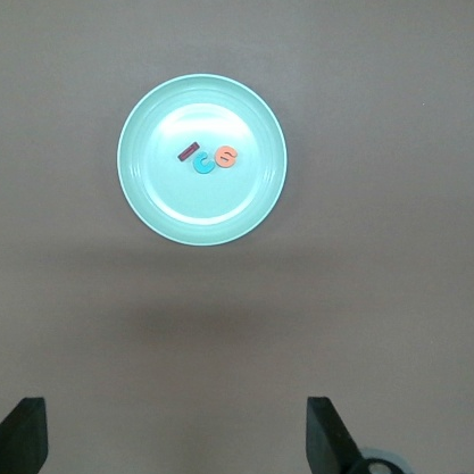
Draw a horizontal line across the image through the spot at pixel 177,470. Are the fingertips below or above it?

above

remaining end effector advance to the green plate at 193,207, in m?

about 0.381 m

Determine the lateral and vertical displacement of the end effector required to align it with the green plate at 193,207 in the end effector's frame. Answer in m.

left 0.005 m, up 0.069 m

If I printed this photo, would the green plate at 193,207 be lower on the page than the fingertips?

no

